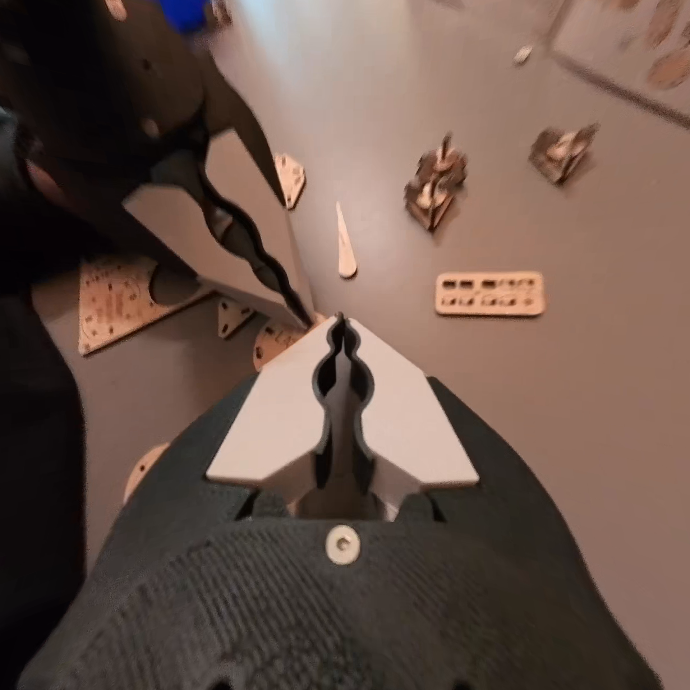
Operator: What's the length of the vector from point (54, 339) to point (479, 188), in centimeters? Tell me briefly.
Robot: Measured in 3D, the distance from point (54, 339) to point (479, 188) is 33.3 cm.
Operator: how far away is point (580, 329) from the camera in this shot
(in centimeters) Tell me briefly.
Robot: The camera sees point (580, 329) at a depth of 14.5 cm.
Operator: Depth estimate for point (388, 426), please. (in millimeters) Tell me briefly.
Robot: The estimated depth of point (388, 426) from the camera is 77 mm.
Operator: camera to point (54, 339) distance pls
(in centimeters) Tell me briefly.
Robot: From where the picture was taken, point (54, 339) is about 22.9 cm away.
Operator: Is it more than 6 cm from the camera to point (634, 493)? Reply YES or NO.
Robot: YES
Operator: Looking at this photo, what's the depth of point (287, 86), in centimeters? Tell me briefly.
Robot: The z-distance from the camera to point (287, 86) is 26.5 cm.
